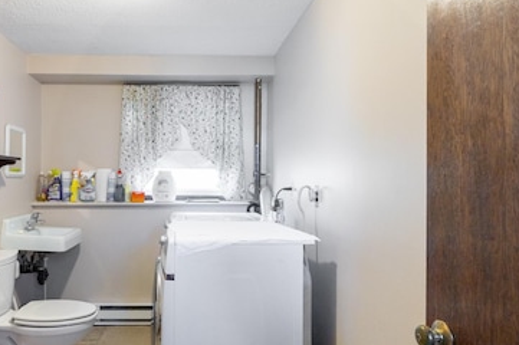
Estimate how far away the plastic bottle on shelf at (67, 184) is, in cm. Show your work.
Opposite edges: (66, 170), (66, 201)
Actual size: about 27.6 cm
Size in pixels = 201 - 170 = 31 px
Focal length: about 430 px
Depth = focal length * actual size / size in pixels = 430 * 27.6 / 31 = 382.8 cm
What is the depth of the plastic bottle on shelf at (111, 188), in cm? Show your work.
Opposite edges: (113, 170), (110, 202)
Actual size: about 28.8 cm
Size in pixels = sqrt((113 - 110)^2 + (202 - 170)^2) = 32 px
Depth = focal length * actual size / size in pixels = 430 * 28.8 / 32 = 387.0 cm
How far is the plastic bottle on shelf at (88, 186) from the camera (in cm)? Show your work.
Opposite edges: (87, 171), (87, 202)
Actual size: about 27.2 cm
Size in pixels = 202 - 171 = 31 px
Depth = focal length * actual size / size in pixels = 430 * 27.2 / 31 = 377.3 cm
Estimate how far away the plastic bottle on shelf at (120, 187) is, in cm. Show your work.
Opposite edges: (119, 168), (119, 202)
Actual size: about 30.4 cm
Size in pixels = 202 - 168 = 34 px
Depth = focal length * actual size / size in pixels = 430 * 30.4 / 34 = 384.5 cm
